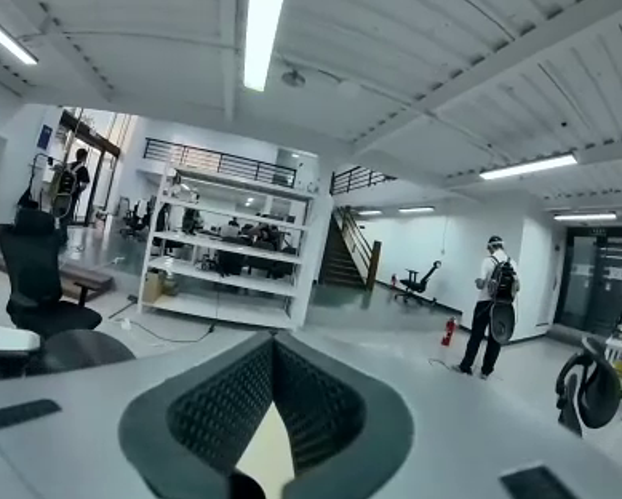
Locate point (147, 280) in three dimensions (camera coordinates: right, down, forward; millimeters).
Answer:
(-1926, 430, 2534)

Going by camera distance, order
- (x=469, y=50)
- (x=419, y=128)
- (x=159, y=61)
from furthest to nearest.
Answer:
(x=419, y=128), (x=159, y=61), (x=469, y=50)

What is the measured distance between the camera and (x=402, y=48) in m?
1.519

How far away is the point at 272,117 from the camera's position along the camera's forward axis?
308.9 centimetres

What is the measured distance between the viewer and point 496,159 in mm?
3062

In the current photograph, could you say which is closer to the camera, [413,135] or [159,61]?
[159,61]

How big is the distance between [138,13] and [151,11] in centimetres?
14.0

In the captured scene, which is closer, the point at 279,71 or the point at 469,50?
the point at 469,50

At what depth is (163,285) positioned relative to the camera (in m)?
2.881

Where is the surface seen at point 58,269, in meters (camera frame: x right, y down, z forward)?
(-1.916, 0.238, 1.296)

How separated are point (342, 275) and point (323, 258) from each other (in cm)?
61.1

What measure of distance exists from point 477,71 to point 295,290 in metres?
3.124

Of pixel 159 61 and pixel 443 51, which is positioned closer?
pixel 443 51

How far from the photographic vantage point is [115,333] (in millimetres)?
1950

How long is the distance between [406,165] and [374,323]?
2788 mm

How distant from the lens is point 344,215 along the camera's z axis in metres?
5.827

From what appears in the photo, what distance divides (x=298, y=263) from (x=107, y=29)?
11.250 ft

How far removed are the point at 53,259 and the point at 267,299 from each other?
9.900ft

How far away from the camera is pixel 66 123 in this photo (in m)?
3.218

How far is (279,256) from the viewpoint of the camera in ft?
10.010

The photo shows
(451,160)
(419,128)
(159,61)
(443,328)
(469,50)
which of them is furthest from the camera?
(443,328)

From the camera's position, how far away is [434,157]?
11.602 ft

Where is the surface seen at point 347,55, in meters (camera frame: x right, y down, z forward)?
(0.373, -1.641, 1.698)
